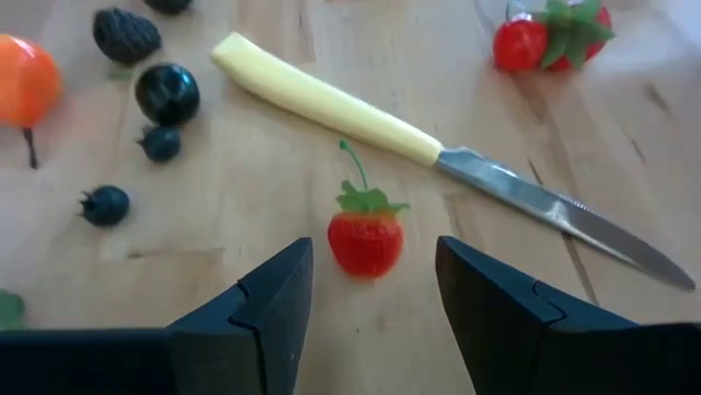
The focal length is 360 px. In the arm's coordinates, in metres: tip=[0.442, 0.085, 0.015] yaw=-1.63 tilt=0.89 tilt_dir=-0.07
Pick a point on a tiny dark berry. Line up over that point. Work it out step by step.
Tiny dark berry: at (105, 202)
Where the gripper would land: (378, 267)
Offset right in the image ≈ -0.095 m
Offset up in the image ≈ 0.021 m
Image right, in the arm's axes = (cos(yaw), sin(yaw)) = (cos(-1.63), sin(-1.63)) = (-0.059, -0.998)
Image up, in the arm's axes = (-sin(yaw), cos(yaw)) = (0.998, -0.059)
Move = offset right × image right + offset up × image up = -0.095 × (-0.059, -0.998) + 0.021 × (0.998, -0.059) = (0.027, 0.094) m
Goal = tip + move = (0.442, 0.085) + (0.027, 0.094) = (0.469, 0.179) m
Length of the move = √(0.027² + 0.094²) = 0.098 m
Lined up before the move (within 0.02 m)? 0.098 ≥ 0.02, so no
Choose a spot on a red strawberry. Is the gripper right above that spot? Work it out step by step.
Red strawberry: at (577, 22)
Where the gripper would land: (378, 267)
Offset right in the image ≈ 0.097 m
Offset up in the image ≈ 0.112 m
Image right, in the arm's axes = (cos(yaw), sin(yaw)) = (cos(-1.63), sin(-1.63)) = (-0.059, -0.998)
Image up, in the arm's axes = (-sin(yaw), cos(yaw)) = (0.998, -0.059)
Move = offset right × image right + offset up × image up = 0.097 × (-0.059, -0.998) + 0.112 × (0.998, -0.059) = (0.106, -0.103) m
Goal = tip + move = (0.442, 0.085) + (0.106, -0.103) = (0.548, -0.018) m
Length of the move = √(0.106² + (-0.103)²) = 0.148 m
Lined up (within 0.02 m)? 0.148 ≥ 0.02, so no
